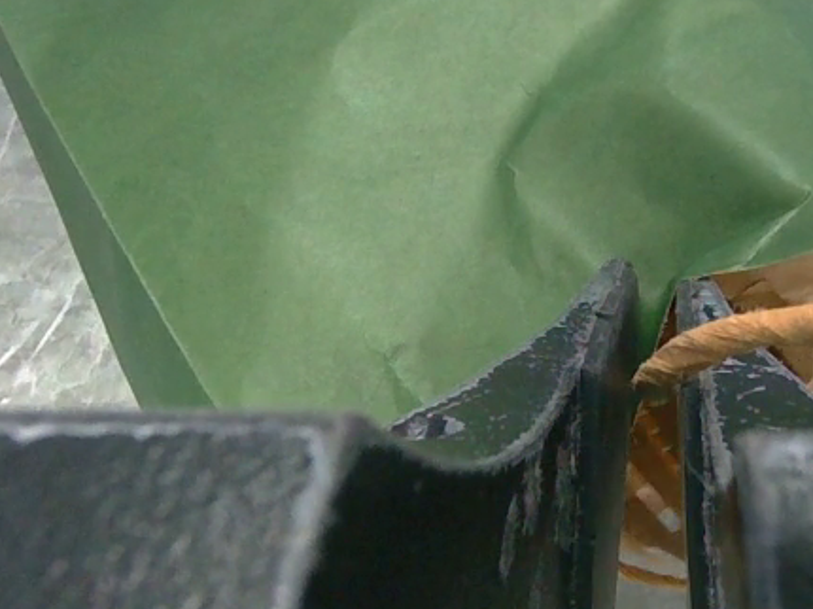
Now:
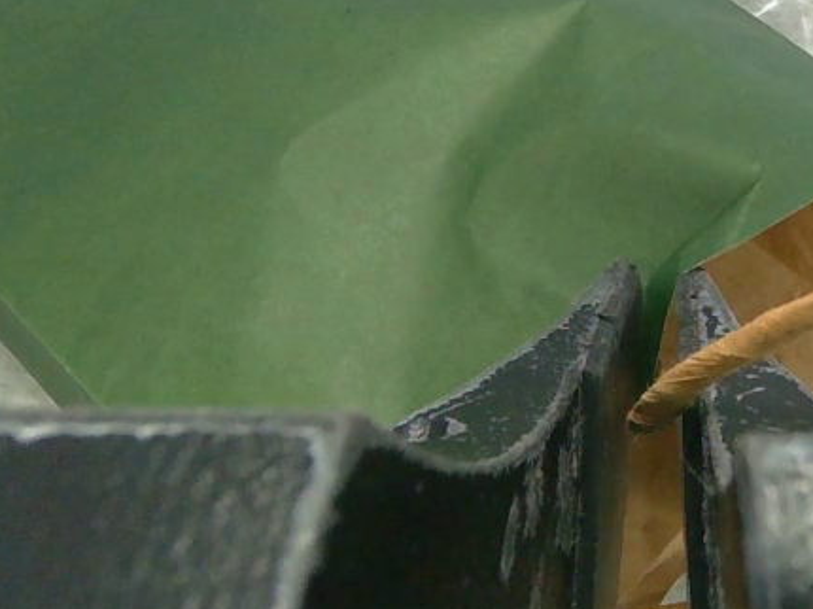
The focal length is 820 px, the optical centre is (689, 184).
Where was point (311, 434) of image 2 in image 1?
on the gripper
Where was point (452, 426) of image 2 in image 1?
on the gripper
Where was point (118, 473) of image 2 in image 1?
on the gripper
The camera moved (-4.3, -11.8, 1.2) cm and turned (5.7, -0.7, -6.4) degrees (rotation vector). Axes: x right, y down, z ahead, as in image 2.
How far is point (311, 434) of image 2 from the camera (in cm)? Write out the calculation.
In image 1: it moves with the camera, so can't triangulate
Estimated depth ≈ 3.4 cm
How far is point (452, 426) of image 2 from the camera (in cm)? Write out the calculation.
In image 1: it moves with the camera, so can't triangulate
Estimated depth ≈ 7.6 cm
